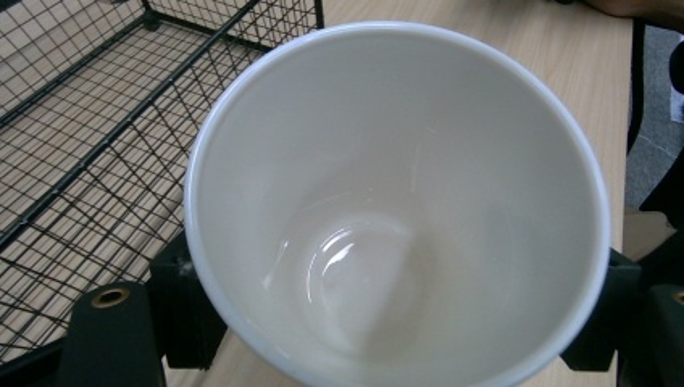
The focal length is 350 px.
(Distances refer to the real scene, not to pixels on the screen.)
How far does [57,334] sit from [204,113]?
17.5 cm

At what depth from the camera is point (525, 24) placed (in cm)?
34.6

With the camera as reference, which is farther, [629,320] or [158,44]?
[158,44]

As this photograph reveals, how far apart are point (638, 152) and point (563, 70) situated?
0.934 metres

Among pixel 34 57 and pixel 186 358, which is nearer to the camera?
pixel 186 358

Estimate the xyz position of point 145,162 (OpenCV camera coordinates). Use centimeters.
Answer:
(-14.4, -2.3, 25.7)

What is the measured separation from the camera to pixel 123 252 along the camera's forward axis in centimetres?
21.9

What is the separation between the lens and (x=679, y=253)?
0.942 feet

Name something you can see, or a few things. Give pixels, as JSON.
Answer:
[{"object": "cup", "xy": [396, 200]}]

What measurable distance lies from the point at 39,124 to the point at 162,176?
129mm

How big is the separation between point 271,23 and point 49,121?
214 millimetres

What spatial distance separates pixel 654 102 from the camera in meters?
1.080

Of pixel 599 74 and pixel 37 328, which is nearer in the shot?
pixel 37 328

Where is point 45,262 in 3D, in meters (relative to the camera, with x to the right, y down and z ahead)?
(-0.183, 0.043, 0.215)

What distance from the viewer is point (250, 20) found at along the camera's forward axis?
0.353 m

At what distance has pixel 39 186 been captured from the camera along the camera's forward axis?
0.246 meters

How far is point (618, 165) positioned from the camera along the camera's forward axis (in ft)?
0.833

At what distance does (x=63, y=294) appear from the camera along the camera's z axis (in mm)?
203
